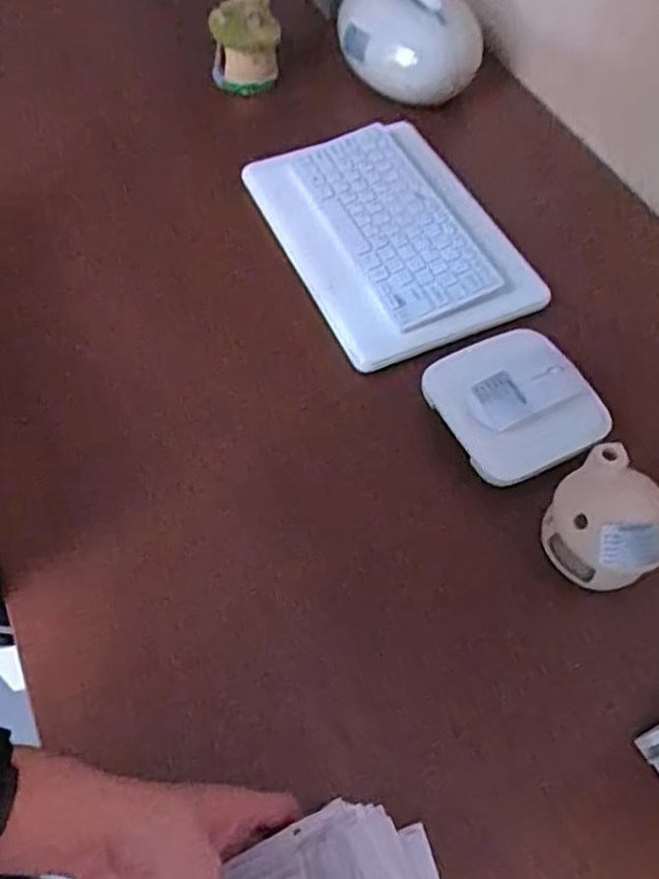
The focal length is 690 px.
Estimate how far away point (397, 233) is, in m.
0.731
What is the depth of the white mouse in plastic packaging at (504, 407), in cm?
61.6
